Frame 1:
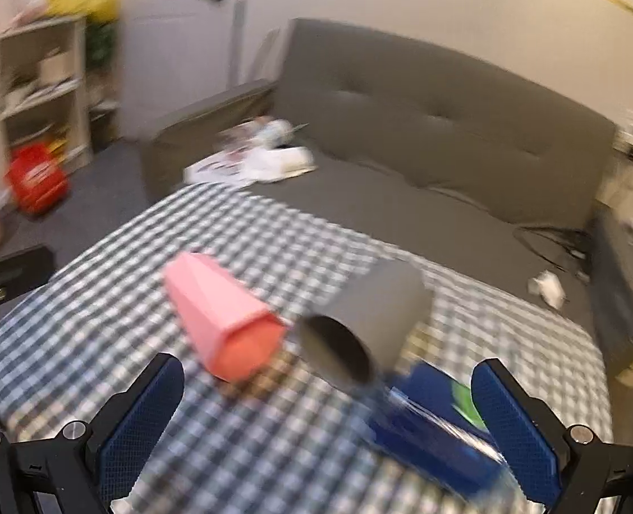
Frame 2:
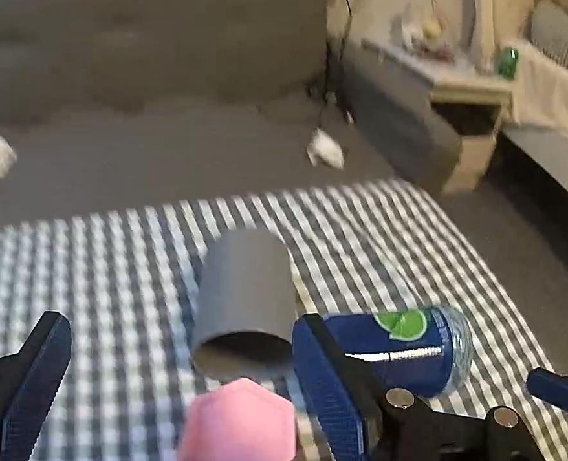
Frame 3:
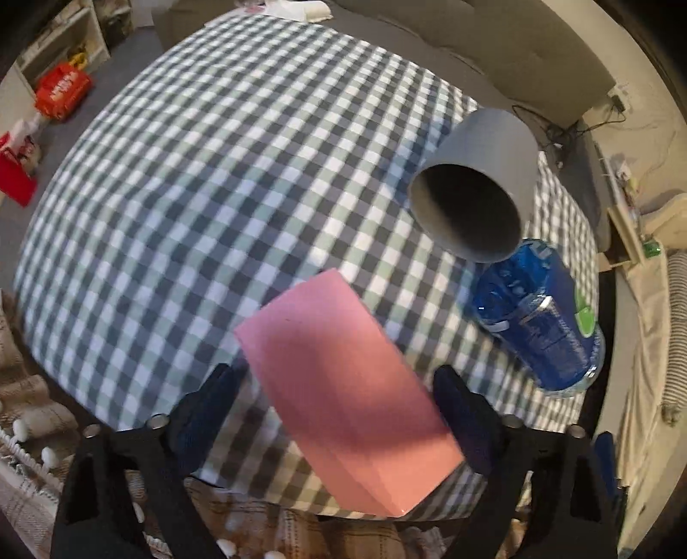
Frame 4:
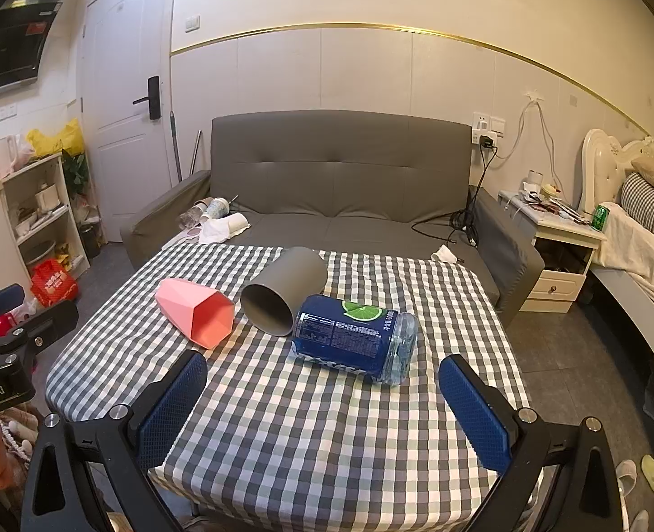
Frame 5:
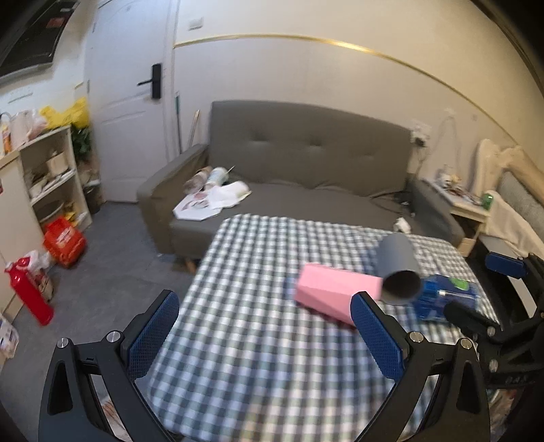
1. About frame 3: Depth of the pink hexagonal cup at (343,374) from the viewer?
9.6 cm
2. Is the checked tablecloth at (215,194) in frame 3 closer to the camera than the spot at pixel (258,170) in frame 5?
yes
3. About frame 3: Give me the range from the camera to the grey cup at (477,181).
16.9 cm
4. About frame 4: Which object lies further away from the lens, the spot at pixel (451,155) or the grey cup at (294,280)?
the spot at pixel (451,155)
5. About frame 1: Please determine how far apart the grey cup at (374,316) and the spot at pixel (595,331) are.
80.1 cm
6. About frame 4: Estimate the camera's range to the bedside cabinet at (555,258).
95.1 cm
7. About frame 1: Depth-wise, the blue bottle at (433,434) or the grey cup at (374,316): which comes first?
the blue bottle
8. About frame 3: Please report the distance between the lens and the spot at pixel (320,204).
14.7 cm
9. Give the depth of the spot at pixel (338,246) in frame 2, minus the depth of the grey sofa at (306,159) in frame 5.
-64.7 cm
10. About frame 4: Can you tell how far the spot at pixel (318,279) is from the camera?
33.4 cm
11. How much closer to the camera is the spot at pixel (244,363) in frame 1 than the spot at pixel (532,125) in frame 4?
69.6 cm
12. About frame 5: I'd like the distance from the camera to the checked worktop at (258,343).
21.2 cm
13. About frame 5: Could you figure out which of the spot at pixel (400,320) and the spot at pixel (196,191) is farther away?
the spot at pixel (196,191)
